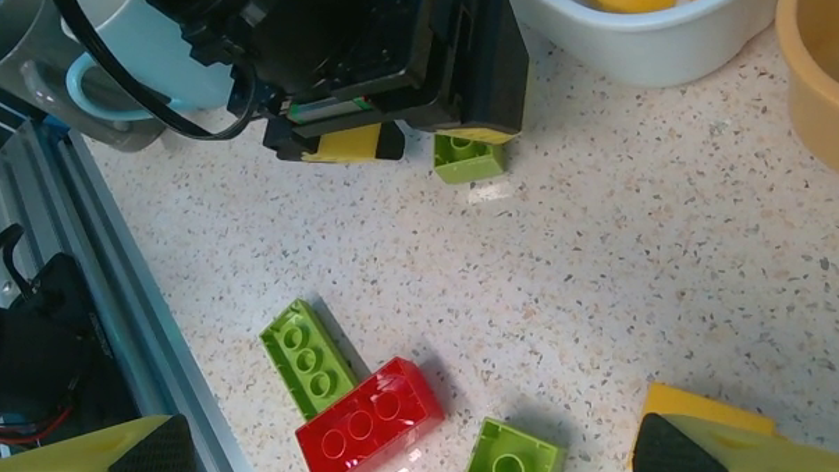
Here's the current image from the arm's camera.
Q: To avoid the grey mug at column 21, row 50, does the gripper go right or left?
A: right
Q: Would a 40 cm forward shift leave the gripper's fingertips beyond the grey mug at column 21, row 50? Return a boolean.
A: true
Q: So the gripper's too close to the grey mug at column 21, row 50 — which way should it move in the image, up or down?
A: down
